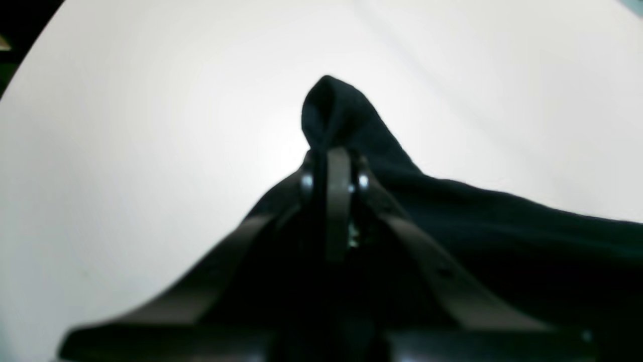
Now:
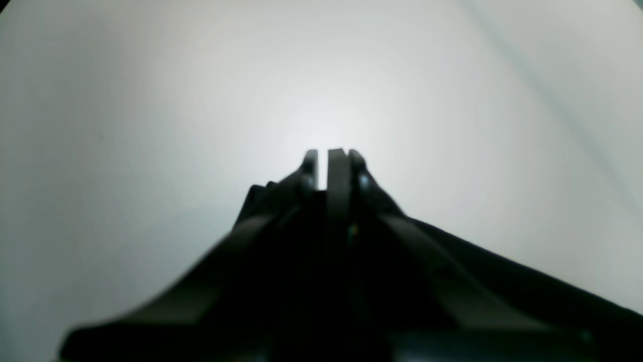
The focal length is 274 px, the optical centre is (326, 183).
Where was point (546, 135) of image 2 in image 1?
[506, 189]
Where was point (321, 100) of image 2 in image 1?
hidden
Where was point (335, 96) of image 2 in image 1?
hidden
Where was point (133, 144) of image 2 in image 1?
[114, 276]
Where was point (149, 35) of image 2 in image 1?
[119, 163]
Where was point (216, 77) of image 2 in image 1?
[183, 194]
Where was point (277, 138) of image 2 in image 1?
hidden
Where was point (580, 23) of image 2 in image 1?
[527, 62]
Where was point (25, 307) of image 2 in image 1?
out of view
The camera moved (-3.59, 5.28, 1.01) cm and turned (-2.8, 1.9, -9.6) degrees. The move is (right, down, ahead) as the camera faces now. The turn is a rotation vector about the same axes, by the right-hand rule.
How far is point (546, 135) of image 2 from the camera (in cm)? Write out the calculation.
Match in image 1: (506, 189)
Lens distortion: small
Corrected for the turn = (506, 189) rotated by (2.8, -1.9, 9.6) degrees = (491, 204)
Shift in y = 204 − 135 = 69 px
Pixels from centre = 204 − 183 = 21 px
Depth = (focal length × move down − pixels from centre × move ahead) / shift = (274 × 5.28 − 21 × 1.01) / 69 = (1446.72 − 21.21) / 69 = 1425.51 / 69 = 20.7 cm
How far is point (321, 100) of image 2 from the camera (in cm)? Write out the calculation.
Match in image 1: hidden, so can't triangulate
Estimated depth ≈ 19.2 cm
